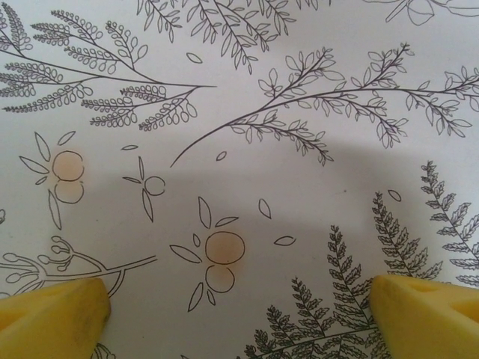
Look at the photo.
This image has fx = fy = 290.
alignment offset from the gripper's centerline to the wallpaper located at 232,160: 0.5 centimetres to the left, 3.6 centimetres up
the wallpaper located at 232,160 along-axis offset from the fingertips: 1.9 centimetres
